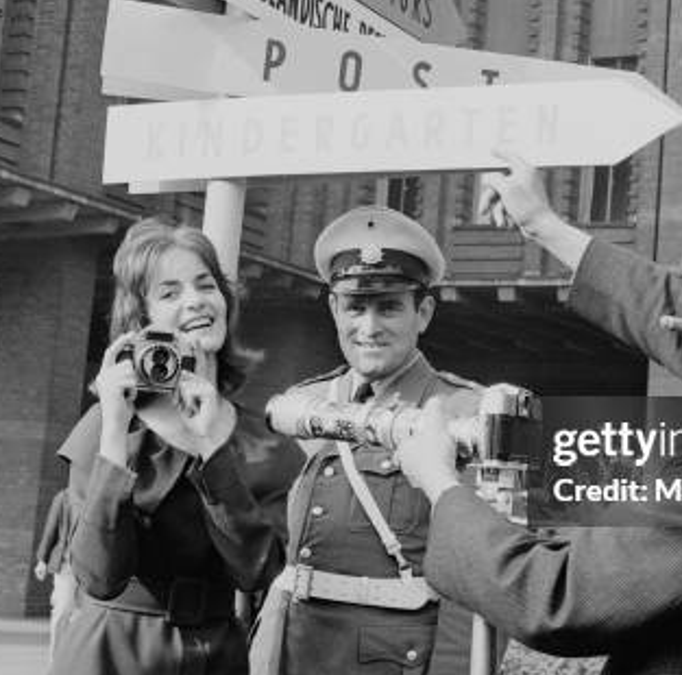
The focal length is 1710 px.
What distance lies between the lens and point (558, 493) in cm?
246

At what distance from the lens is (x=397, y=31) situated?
4773 mm

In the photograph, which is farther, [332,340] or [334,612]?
[332,340]

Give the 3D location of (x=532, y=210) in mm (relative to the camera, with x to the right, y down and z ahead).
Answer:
(360, -239, 3185)

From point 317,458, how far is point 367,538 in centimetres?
26

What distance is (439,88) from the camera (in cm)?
372

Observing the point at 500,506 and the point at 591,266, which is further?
the point at 591,266

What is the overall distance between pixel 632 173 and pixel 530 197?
65.8 ft

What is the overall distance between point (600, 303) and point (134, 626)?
1.12 metres

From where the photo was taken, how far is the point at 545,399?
2.49 metres

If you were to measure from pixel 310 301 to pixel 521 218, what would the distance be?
70.2 feet

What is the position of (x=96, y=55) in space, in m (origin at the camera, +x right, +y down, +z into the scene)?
(-2.96, -3.42, 20.63)

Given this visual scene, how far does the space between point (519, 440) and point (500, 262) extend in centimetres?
2111

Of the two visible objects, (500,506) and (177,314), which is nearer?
(500,506)

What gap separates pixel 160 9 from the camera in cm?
405

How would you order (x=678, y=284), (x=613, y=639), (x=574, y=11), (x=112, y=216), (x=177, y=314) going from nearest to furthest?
(x=613, y=639) → (x=678, y=284) → (x=177, y=314) → (x=112, y=216) → (x=574, y=11)

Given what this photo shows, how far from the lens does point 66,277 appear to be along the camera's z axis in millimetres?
20463

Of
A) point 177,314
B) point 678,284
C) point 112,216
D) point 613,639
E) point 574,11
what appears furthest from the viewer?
point 574,11

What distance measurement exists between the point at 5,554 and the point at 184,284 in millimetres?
17012

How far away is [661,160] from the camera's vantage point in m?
22.6

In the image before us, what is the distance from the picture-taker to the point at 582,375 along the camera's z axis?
26917mm

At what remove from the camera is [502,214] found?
3.34 m

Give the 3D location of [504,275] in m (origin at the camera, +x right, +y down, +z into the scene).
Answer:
(2.24, -0.85, 23.26)
